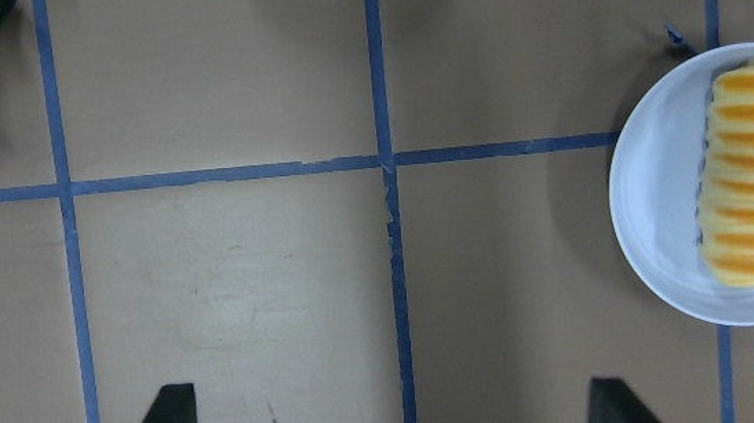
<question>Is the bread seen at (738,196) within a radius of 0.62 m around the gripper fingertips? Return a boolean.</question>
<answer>true</answer>
